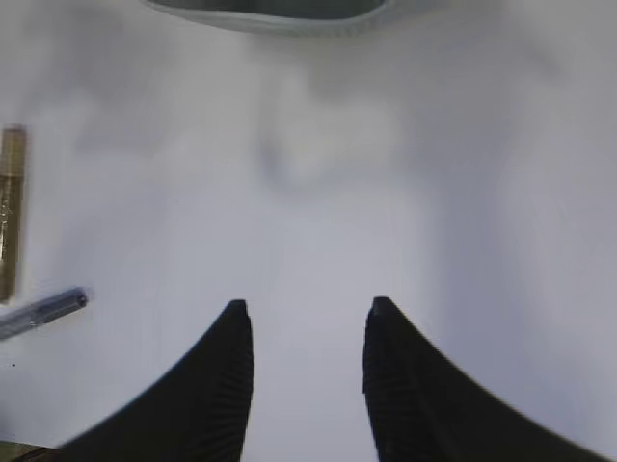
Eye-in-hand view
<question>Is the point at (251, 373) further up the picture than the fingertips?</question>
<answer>no</answer>
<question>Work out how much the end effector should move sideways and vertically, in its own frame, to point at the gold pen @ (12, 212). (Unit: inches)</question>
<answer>8.2 in to the left, 2.7 in down</answer>
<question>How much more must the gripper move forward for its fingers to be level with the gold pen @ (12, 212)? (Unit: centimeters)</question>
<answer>approximately 21.9 cm</answer>
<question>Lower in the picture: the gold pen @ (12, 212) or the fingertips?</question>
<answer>the fingertips</answer>
